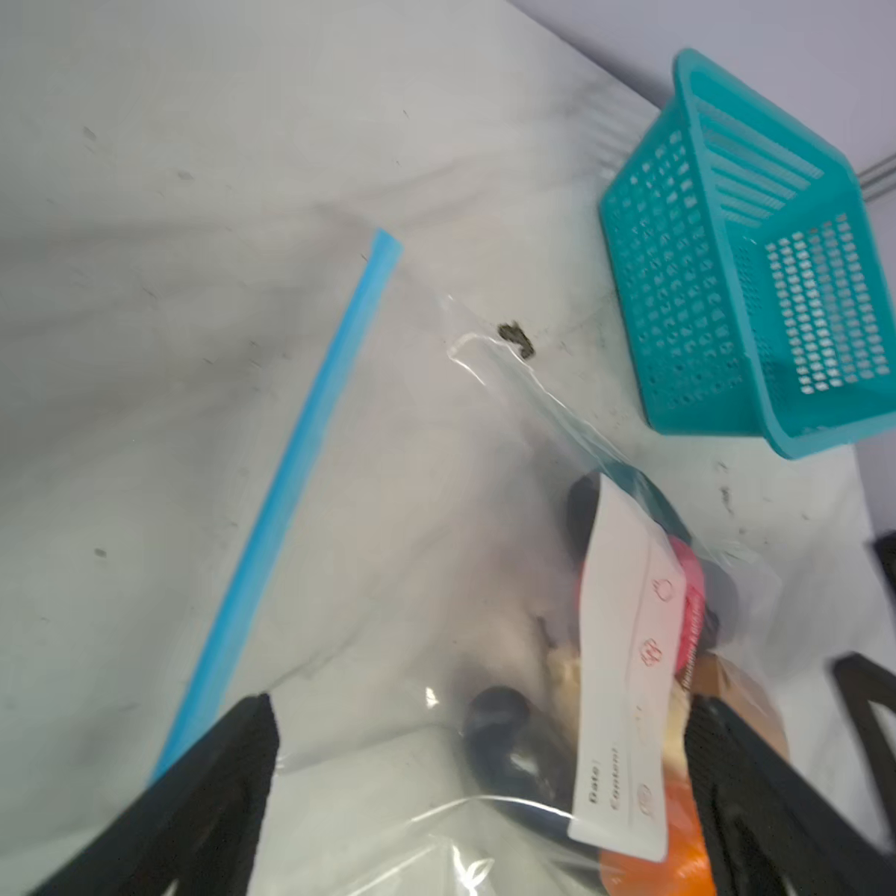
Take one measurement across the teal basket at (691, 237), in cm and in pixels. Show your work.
Physical size ~ 25.8 cm
Opposite edges: (686, 50), (795, 457)
Apparent size = sqrt((795 - 686)**2 + (457 - 50)**2) = 421 px
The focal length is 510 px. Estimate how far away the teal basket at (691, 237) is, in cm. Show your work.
Depth = focal length * physical size / apparent size = 510 * 25.8 / 421 = 31.3 cm
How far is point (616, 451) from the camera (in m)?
0.375
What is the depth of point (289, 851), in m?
0.203
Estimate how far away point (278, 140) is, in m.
0.260
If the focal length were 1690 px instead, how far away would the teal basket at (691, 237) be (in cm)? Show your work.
Depth = focal length * physical size / apparent size = 1690 * 25.8 / 421 = 103.6 cm
